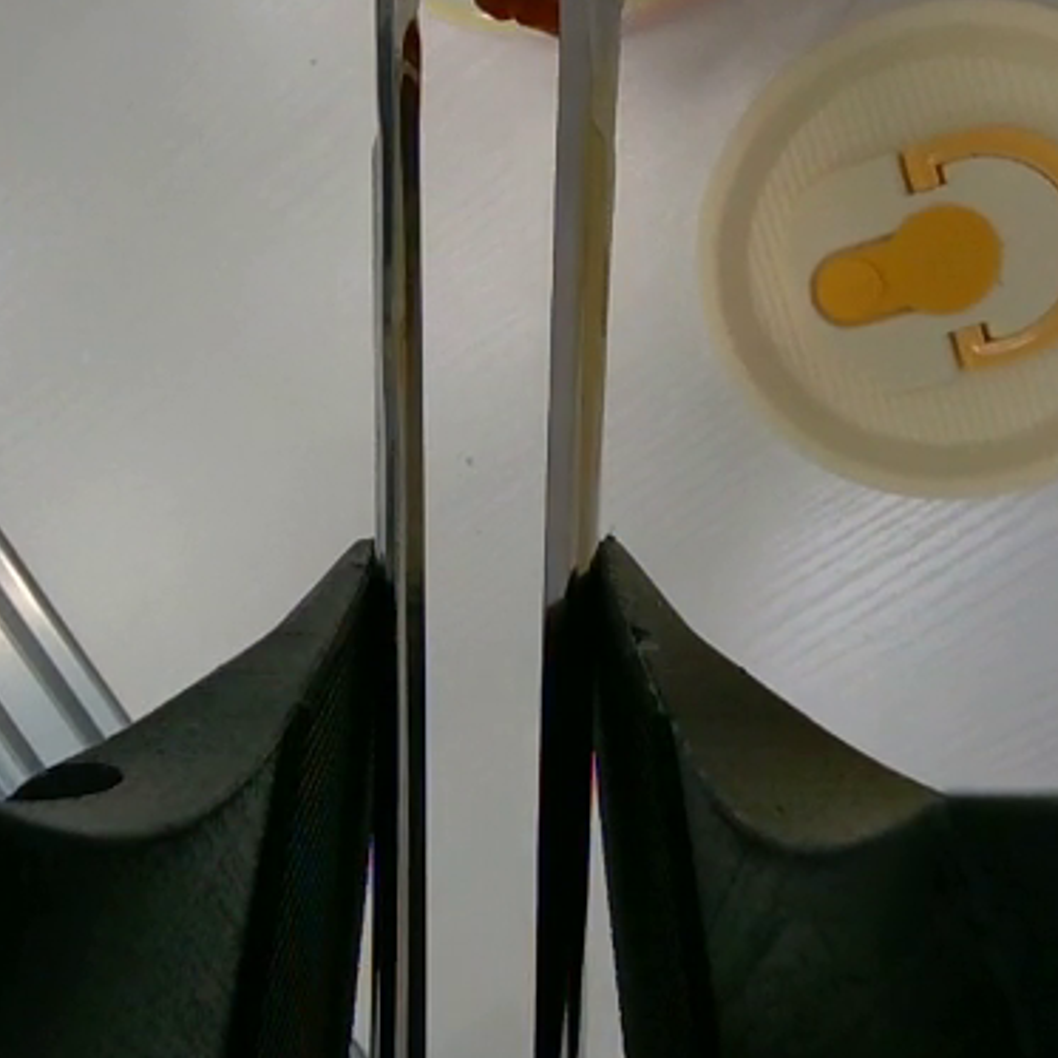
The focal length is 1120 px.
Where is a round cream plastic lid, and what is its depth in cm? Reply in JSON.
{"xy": [1056, 137], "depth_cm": 24.5}
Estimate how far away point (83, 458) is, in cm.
35.5
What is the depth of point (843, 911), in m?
0.045
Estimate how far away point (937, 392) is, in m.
0.264
